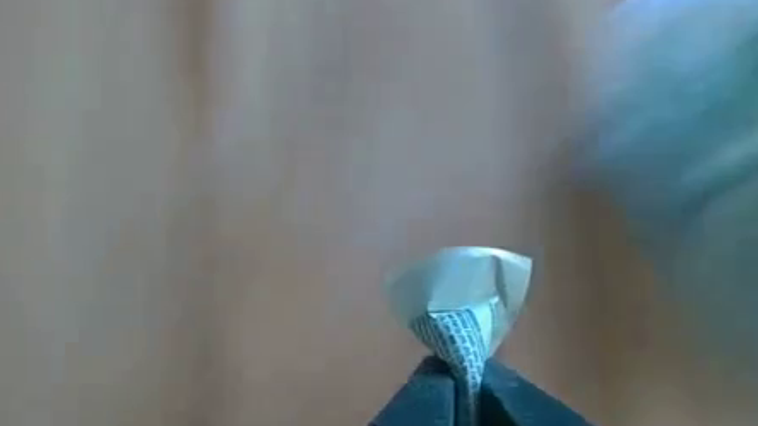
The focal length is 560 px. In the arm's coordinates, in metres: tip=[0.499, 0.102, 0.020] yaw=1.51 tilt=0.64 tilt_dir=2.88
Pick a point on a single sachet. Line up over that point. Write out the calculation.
Single sachet: at (462, 303)
Going straight down, the gripper lands at: (440, 387)
Error right in the picture ≈ -0.004 m
Error up in the picture ≈ 0.012 m
Picture right, in the arm's axes = (cos(yaw), sin(yaw)) = (cos(1.51), sin(1.51)) = (0.061, 0.998)
Picture up, in the arm's axes = (-sin(yaw), cos(yaw)) = (-0.998, 0.061)
Move = error right × picture right + error up × picture up = -0.004 × (0.061, 0.998) + 0.012 × (-0.998, 0.061) = (-0.012, -0.003) m
New position = tip + move = (0.499, 0.102) + (-0.012, -0.003) = (0.487, 0.099) m
Distance to move = √((-0.012)² + (-0.003)²) = 0.012 m
Lined up already (within 0.02 m)? 0.012 < 0.02, so yes
